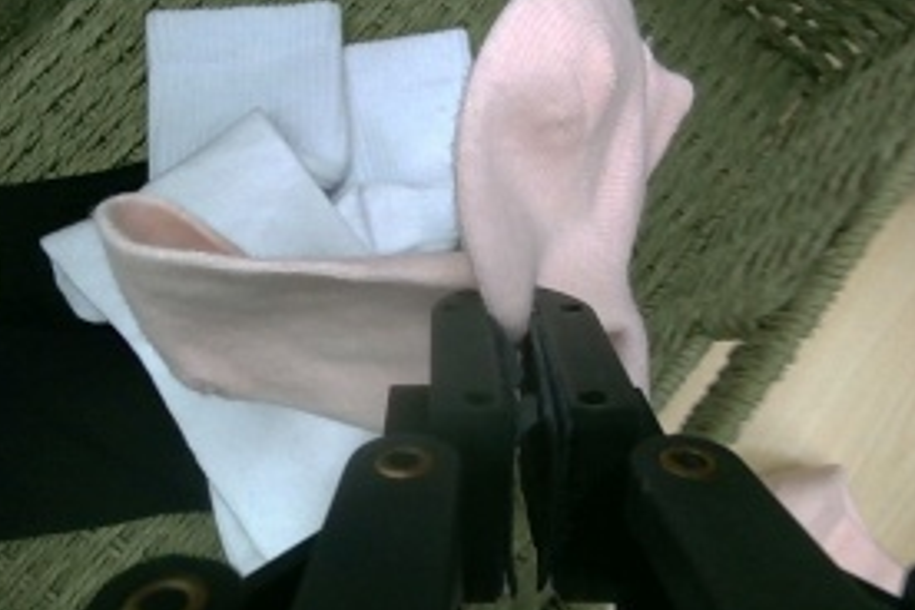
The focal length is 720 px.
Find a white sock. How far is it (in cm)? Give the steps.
Position in the image: (243, 61)
Edge pixels: (152, 101), (344, 95)
Span in pixels = √((344 − 152)² + (101 − 95)²) = 192 px
Actual span ≈ 6.8 cm
Depth = focal length × actual span / span in pixels = 720 × 6.8 / 192 = 25.5 cm
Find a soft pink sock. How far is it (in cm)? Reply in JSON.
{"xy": [575, 107], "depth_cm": 11.8}
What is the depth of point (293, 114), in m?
0.254
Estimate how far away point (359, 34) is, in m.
0.276
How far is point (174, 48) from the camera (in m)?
0.256
